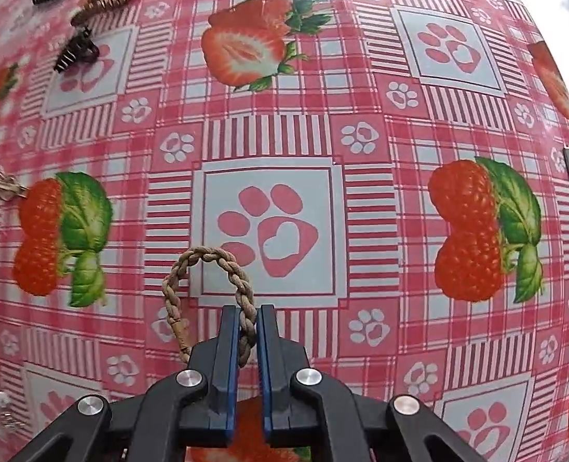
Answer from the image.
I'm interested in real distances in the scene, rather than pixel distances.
A straight line from point (203, 220) to point (167, 232) would be 2.0 cm long.
The distance between the lens and point (113, 140) is 16.5 cm.
Between point (394, 136) and point (103, 75), the distance is 19.0 cm.
The 3D distance between point (231, 18) and point (95, 97) comes to 10.6 cm.
Along the camera's viewing axis, point (231, 18) is 17.6 cm out.
